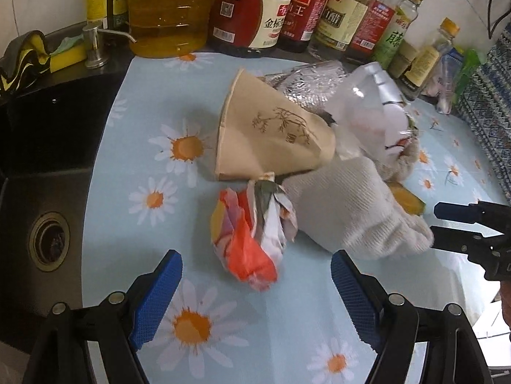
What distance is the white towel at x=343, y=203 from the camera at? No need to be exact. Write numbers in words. Twelve centimetres
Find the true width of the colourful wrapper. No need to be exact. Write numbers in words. Five centimetres
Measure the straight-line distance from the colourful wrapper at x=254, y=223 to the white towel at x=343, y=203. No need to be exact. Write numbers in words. Five centimetres
